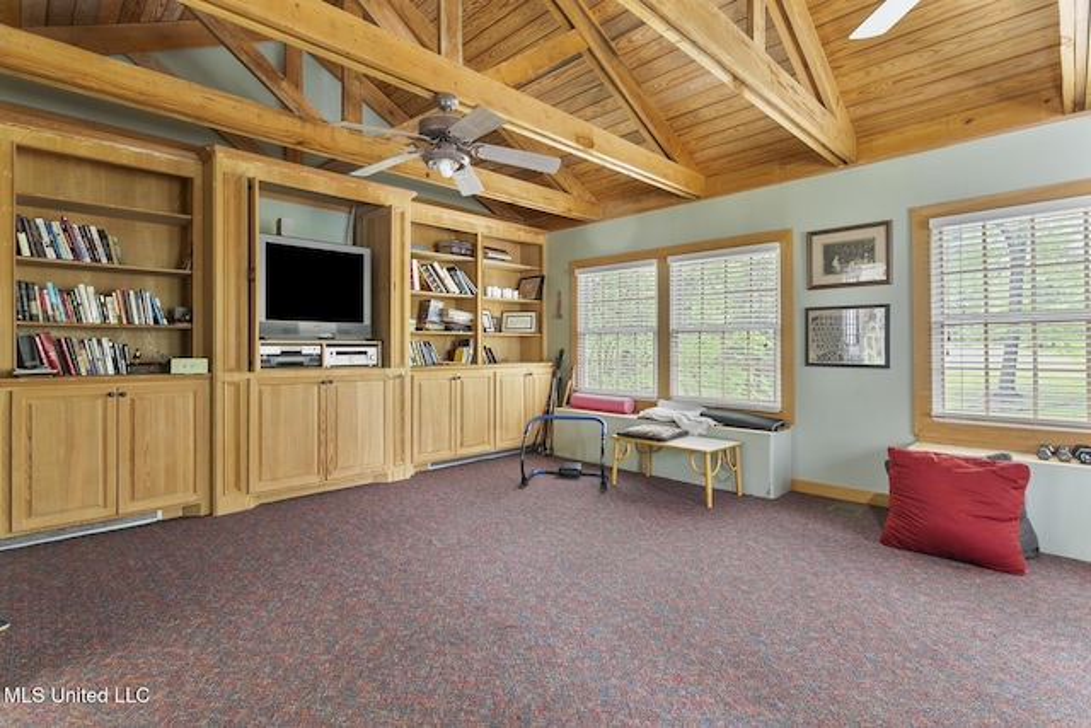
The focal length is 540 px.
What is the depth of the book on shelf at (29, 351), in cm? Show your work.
Edges: (31, 333), (31, 369)
Physical size ≈ 21.8 cm
Size in the image = 369 - 333 = 36 px
Distance from the camera = focal length × physical size / size in the image = 540 × 21.8 / 36 = 327.0 cm
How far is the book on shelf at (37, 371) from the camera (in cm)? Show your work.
Edges: (12, 372), (57, 370)
Physical size ≈ 26.9 cm
Size in the image = √((57 - 12)² + (372 - 370)²) = 45 px
Distance from the camera = focal length × physical size / size in the image = 540 × 26.9 / 45 = 322.8 cm
